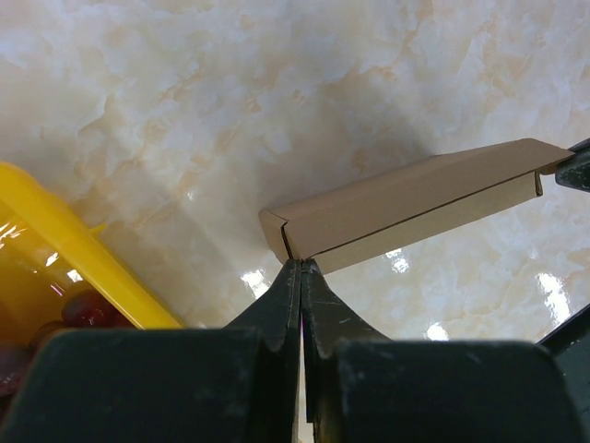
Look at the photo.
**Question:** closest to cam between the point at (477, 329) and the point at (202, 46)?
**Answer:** The point at (202, 46)

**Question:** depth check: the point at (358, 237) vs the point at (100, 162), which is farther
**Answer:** The point at (100, 162)

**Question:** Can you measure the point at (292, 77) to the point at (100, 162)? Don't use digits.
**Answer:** Thirteen centimetres

